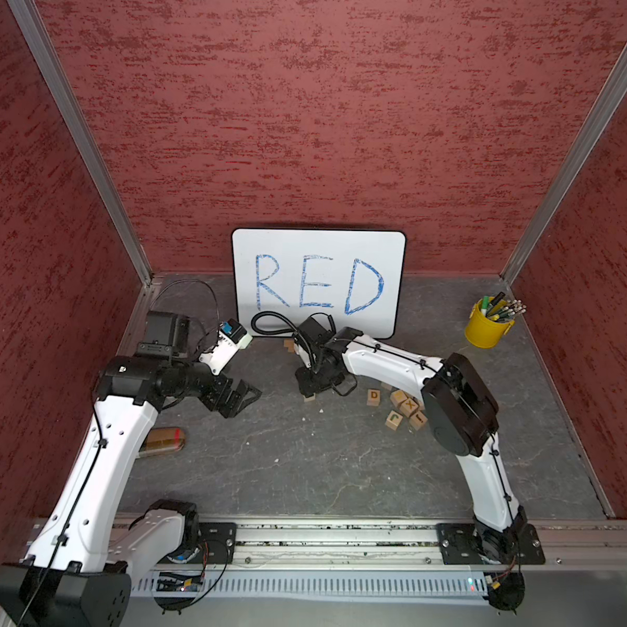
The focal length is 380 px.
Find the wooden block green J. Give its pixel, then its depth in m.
(394, 418), 0.900 m
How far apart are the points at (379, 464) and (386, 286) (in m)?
0.421
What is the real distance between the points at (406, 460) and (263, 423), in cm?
34.6
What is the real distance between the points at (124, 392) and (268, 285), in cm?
52.2
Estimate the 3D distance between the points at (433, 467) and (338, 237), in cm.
57.2
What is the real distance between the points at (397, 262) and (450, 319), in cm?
32.1
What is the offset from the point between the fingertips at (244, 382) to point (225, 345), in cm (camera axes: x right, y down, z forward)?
-1.6, -8.0, -8.7
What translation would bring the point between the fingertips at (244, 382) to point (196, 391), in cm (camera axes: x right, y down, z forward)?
-5.5, -0.9, -11.9
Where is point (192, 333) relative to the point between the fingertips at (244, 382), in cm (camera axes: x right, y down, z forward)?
-6.3, -10.2, -11.8
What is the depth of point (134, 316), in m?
1.188
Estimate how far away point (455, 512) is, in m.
0.802
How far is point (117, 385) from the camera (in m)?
0.478
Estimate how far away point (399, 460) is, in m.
0.866
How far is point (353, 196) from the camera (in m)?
1.037
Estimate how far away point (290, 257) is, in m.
0.914
